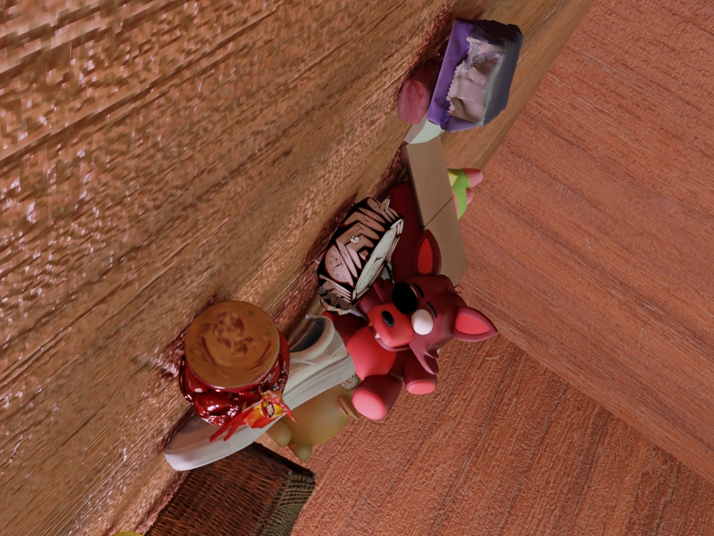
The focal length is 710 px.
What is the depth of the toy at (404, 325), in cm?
86.6
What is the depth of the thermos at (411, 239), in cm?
96.5
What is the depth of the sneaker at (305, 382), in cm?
77.8
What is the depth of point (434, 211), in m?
0.928
